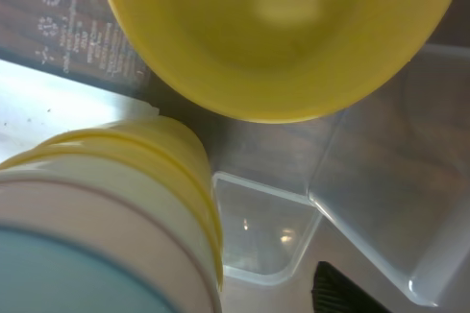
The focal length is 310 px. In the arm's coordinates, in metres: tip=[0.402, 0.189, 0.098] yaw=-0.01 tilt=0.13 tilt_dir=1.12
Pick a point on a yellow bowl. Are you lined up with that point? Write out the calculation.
Yellow bowl: pixel (271, 60)
Spot straight below the gripper: (214, 175)
Offset right in the picture ≈ 0.029 m
Offset up in the picture ≈ 0.067 m
Picture right, in the arm's axes = (cos(yaw), sin(yaw)) = (cos(-0.01), sin(-0.01)) = (1.000, -0.010)
Picture up, in the arm's axes = (-sin(yaw), cos(yaw)) = (0.010, 1.000)
Move = offset right × picture right + offset up × picture up = 0.029 × (1.000, -0.010) + 0.067 × (0.010, 1.000) = (0.030, 0.067) m
New position = tip + move = (0.402, 0.189) + (0.030, 0.067) = (0.432, 0.256) m
Length of the move = √(0.030² + 0.067²) = 0.073 m
Lined up (within 0.02 m)? 0.073 ≥ 0.02, so no
